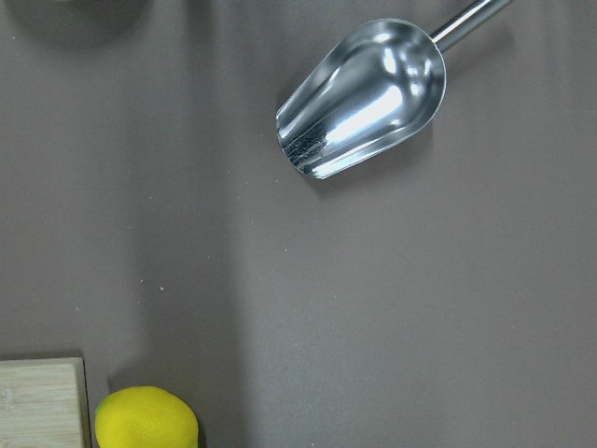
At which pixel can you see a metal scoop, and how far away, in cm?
(364, 98), 35.8 cm

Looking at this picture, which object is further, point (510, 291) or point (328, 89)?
point (510, 291)

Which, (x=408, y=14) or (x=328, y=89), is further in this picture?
(x=408, y=14)

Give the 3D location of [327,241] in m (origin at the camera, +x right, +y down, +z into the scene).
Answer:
(0.026, 0.017, 0.391)

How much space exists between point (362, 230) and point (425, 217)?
0.058 meters

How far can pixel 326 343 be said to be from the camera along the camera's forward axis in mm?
393

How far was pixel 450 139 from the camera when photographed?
38.9 cm

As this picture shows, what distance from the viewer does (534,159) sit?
389mm

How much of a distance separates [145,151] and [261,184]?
0.355ft

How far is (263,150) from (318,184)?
0.191ft

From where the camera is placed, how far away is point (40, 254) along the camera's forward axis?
391 millimetres

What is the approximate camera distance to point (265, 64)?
15.25 inches

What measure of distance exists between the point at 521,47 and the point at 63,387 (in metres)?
0.509

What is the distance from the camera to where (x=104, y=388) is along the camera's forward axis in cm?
39.4

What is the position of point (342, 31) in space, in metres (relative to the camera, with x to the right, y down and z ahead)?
(0.039, -0.172, 0.387)

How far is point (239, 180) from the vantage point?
1.279ft

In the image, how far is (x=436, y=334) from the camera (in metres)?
0.393

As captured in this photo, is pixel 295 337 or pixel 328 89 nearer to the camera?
pixel 328 89
